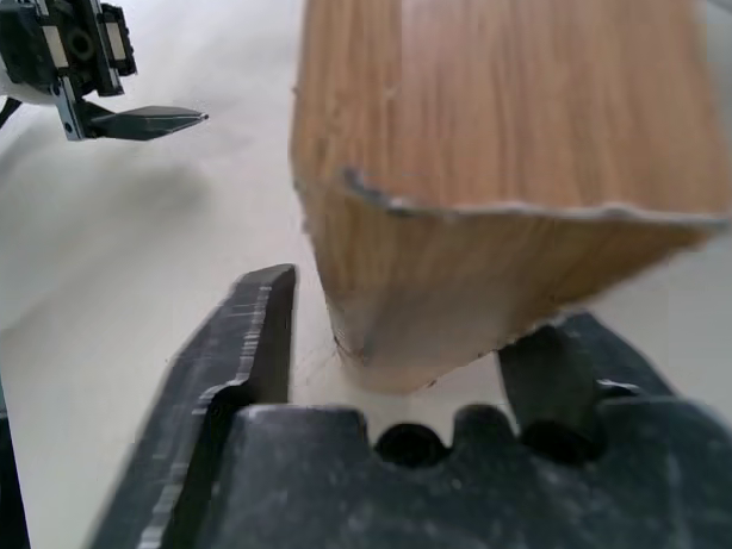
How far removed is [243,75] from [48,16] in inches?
3.87

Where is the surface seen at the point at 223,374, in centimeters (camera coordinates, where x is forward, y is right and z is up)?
(6.4, -1.9, -1.4)

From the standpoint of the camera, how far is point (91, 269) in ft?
0.85

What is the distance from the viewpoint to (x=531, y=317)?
2.62 inches

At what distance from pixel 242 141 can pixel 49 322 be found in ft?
0.48

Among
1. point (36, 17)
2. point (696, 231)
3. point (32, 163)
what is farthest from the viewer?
point (32, 163)

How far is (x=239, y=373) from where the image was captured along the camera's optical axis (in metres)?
0.06

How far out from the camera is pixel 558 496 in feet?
0.18

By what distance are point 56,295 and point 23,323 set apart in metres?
0.03

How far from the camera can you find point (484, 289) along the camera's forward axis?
0.07 meters

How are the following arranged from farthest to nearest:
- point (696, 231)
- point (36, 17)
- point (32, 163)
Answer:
point (32, 163) > point (36, 17) > point (696, 231)

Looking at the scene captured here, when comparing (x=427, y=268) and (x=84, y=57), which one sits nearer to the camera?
(x=427, y=268)

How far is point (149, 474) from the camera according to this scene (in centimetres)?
6.2

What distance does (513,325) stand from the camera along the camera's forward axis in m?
0.07

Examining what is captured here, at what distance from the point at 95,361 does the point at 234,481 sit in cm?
21.4

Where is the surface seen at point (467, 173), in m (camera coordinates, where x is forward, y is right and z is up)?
(0.052, 0.011, 0.011)

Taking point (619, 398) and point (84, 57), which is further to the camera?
point (84, 57)

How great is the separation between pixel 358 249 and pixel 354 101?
0.02 meters

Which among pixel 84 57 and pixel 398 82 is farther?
pixel 84 57

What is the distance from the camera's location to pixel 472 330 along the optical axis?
0.244 feet

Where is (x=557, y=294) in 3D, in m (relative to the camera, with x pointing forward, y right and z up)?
(0.064, 0.026, -0.003)

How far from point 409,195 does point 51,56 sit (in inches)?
9.95

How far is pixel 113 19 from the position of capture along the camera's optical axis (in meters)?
0.24
